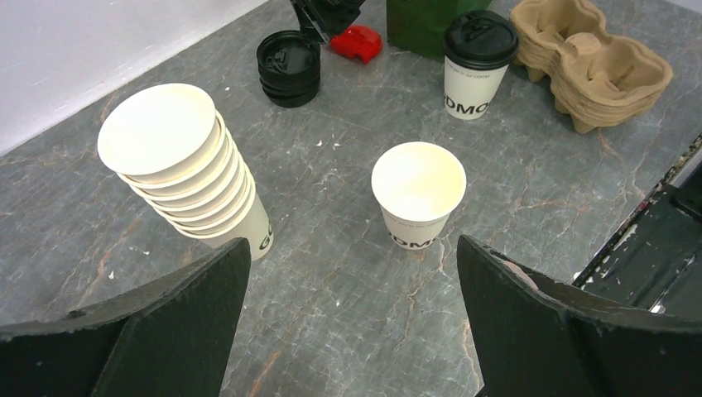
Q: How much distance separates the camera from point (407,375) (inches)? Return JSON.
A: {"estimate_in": 14.2}
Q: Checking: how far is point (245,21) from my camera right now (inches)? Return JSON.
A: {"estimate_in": 26.4}
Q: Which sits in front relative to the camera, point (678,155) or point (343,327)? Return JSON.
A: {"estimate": "point (343,327)"}
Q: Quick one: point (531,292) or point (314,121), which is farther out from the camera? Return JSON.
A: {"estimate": "point (314,121)"}
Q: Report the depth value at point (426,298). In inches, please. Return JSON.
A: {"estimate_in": 15.5}
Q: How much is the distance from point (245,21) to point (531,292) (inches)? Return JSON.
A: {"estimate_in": 28.7}
